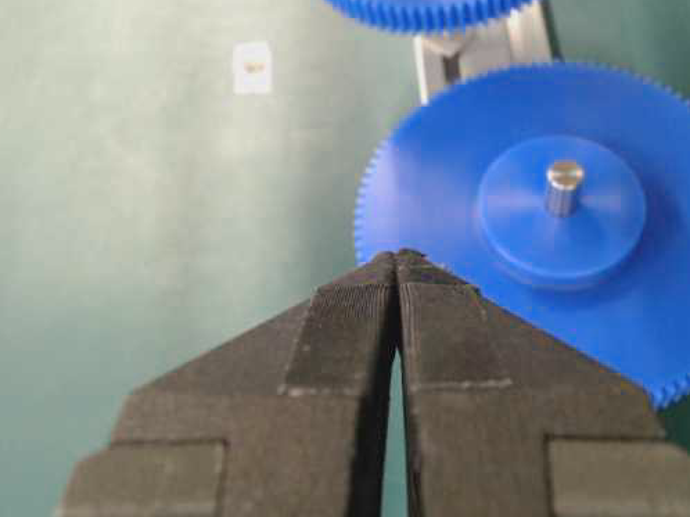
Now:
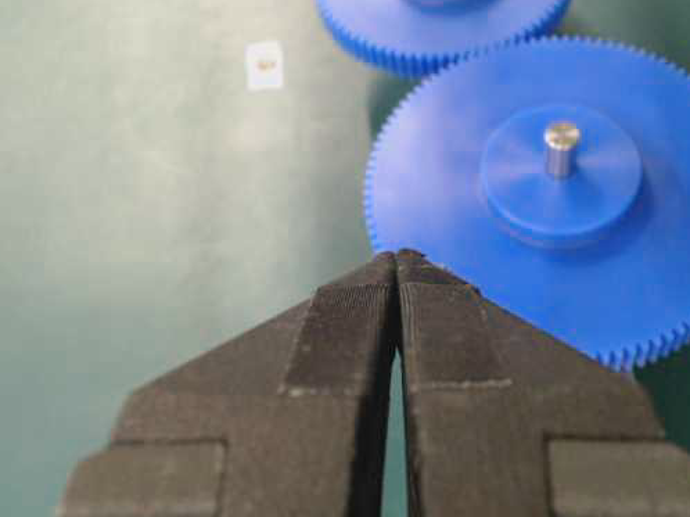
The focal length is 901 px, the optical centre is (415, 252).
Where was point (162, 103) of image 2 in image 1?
[144, 103]
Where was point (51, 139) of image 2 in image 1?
[26, 137]
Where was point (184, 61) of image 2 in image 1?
[168, 59]
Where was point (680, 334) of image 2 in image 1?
[681, 387]
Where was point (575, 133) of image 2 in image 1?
[579, 173]
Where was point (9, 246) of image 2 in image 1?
out of view
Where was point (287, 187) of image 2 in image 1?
[273, 201]
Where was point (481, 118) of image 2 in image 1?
[480, 145]
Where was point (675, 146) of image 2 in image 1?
[681, 184]
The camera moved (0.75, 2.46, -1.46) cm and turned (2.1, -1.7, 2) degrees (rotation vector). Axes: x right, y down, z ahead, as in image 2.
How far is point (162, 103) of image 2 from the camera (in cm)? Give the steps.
Same point in image 1: (144, 103)
Lens distortion: small
With the camera's turn undone = (144, 103) rotated by (-2.1, 1.7, -2) degrees = (170, 147)
Parallax in y = 147 − 103 = 44 px
Pixels from centre = 147 − 252 = -105 px
Depth = (focal length × move down − pixels from centre × move ahead) / parallax = (901 × 2.46 − (-105) × (-1.46)) / 44 = (2216.46 − 153.3) / 44 = 2063.16 / 44 = 46.9 cm
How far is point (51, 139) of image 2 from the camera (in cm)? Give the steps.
Same point in image 1: (26, 137)
Lens distortion: small
With the camera's turn undone = (26, 137) rotated by (-2.1, 1.7, -2) degrees = (56, 185)
Parallax in y = 185 − 139 = 46 px
Pixels from centre = 185 − 252 = -67 px
Depth = (focal length × move down − pixels from centre × move ahead) / parallax = (901 × 2.46 − (-67) × (-1.46)) / 46 = (2216.46 − 97.82) / 46 = 2118.64 / 46 = 46.1 cm
